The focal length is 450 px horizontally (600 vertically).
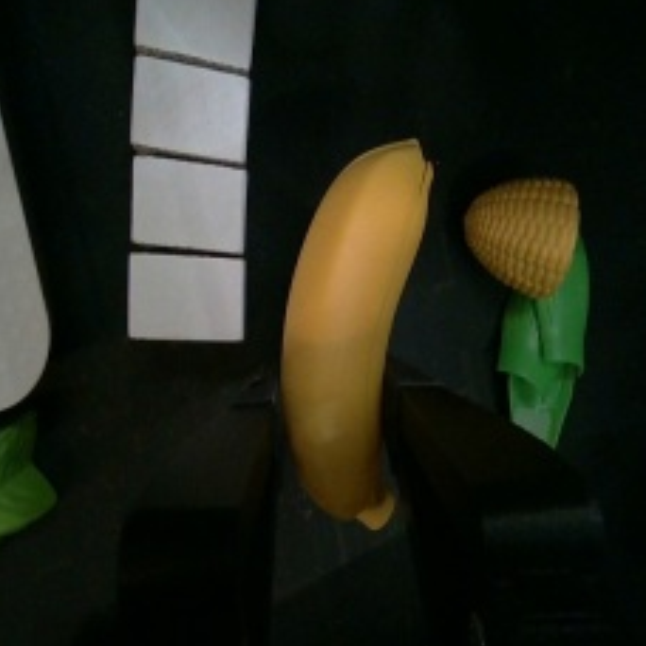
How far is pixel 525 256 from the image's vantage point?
0.184m

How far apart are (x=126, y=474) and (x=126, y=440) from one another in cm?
1.0

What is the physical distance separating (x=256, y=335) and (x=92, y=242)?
0.221ft

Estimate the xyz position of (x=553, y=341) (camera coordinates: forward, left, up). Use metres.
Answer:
(0.201, -0.103, -0.006)

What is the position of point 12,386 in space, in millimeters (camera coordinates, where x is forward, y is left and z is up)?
(133, 96, -15)

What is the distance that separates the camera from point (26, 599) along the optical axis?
0.547 ft

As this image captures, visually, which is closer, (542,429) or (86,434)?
(86,434)

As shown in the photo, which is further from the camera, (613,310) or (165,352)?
(613,310)

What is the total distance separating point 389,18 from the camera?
0.188 m

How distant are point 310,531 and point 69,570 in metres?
0.097

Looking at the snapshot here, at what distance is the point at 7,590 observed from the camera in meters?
0.165

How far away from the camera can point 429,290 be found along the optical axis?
0.663 feet

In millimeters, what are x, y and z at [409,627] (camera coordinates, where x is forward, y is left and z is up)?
(210, -41, -108)

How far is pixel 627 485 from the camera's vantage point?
244mm

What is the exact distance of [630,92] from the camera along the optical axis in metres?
0.222

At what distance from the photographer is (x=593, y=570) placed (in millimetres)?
56

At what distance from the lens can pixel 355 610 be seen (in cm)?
20.2

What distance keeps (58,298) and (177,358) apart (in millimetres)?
46

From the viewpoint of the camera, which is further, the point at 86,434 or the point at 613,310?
the point at 613,310

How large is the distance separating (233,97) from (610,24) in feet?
0.611
